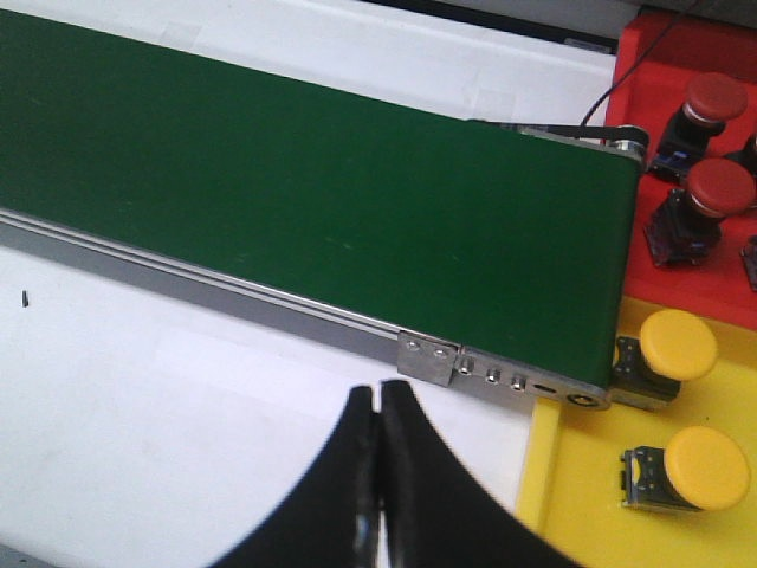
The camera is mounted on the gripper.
- From the camera's view, is the yellow button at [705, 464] positioned to the right of the gripper? Yes or no?
- Yes
- As the image shows it, is the yellow tray at [571, 496] left or right of the yellow button?
- Left
- On screen, must the yellow button move down or up to reach the red plastic tray at [713, 289]?
- Up
